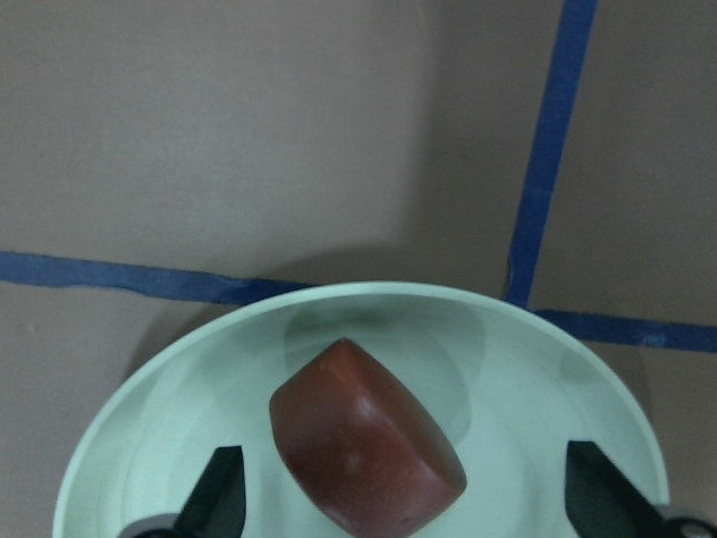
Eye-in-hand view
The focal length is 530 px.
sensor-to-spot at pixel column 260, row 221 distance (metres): 0.16
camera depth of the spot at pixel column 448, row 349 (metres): 0.17
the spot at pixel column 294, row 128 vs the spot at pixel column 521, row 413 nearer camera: spot at pixel column 294, row 128
